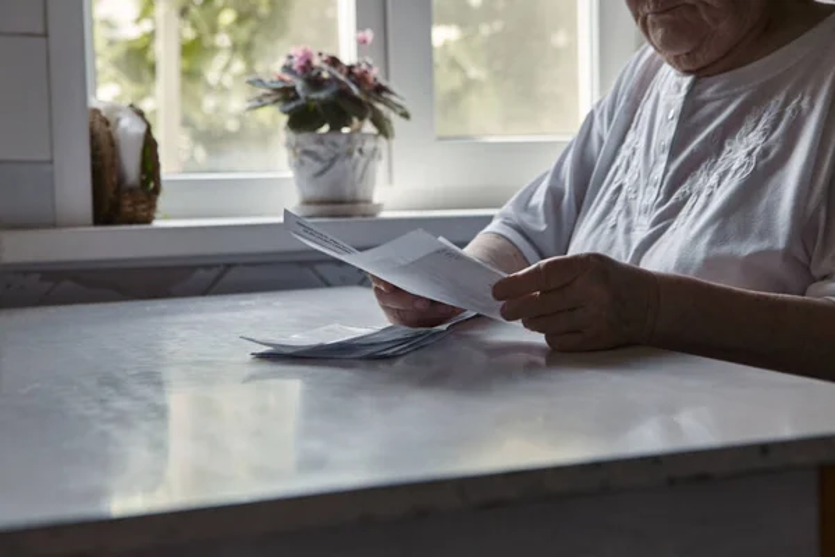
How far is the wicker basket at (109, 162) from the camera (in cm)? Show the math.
Endpoints: (123, 107), (129, 224)
Real span ≈ 19.6 cm
Span in the image = √((129 - 123)² + (224 - 107)²) = 117 px
Focal length ≈ 1060 px
Depth = focal length × real span / span in the image = 1060 × 19.6 / 117 = 177.6 cm
